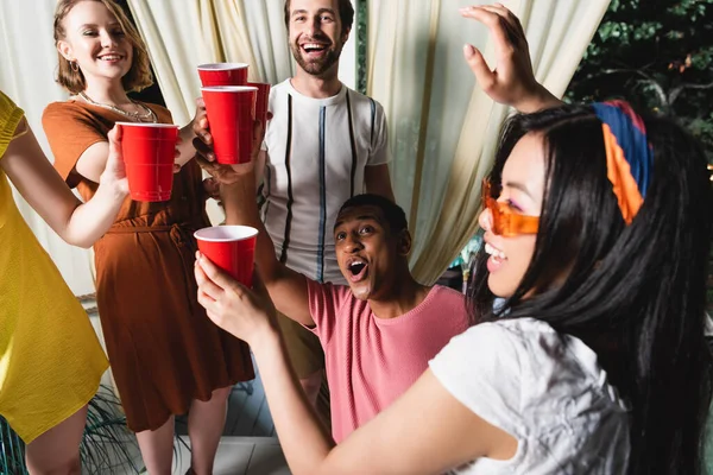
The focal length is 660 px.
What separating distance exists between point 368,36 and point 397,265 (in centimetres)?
102

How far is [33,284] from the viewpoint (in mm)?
1568

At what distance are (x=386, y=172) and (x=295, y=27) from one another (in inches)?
21.0

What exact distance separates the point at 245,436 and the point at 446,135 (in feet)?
4.68

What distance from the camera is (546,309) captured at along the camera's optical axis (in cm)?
90

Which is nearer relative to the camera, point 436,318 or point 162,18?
point 436,318

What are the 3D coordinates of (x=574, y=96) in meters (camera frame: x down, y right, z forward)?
(-0.68, 1.05, 3.17)

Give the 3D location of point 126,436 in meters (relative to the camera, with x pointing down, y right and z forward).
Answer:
(0.77, -0.88, 2.54)

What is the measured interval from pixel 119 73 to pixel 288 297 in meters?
0.82

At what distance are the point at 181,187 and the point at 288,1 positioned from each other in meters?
0.67

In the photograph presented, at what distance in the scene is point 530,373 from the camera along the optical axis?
0.82 meters

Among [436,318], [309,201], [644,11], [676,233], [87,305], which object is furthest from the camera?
[644,11]

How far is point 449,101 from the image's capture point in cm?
229

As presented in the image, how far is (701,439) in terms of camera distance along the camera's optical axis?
123 centimetres

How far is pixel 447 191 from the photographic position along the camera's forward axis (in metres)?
2.35

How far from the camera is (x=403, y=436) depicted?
0.84 meters

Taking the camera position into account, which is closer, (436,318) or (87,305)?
(436,318)

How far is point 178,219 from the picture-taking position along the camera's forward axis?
6.10 ft

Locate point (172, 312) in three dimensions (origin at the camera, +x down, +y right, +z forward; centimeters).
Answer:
(21, -52, 187)

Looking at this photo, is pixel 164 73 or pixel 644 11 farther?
pixel 644 11

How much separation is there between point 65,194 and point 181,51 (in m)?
0.91

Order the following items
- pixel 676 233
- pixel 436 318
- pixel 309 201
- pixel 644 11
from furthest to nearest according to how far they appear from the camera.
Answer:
1. pixel 644 11
2. pixel 309 201
3. pixel 436 318
4. pixel 676 233

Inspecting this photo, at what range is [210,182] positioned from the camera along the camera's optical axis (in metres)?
1.91
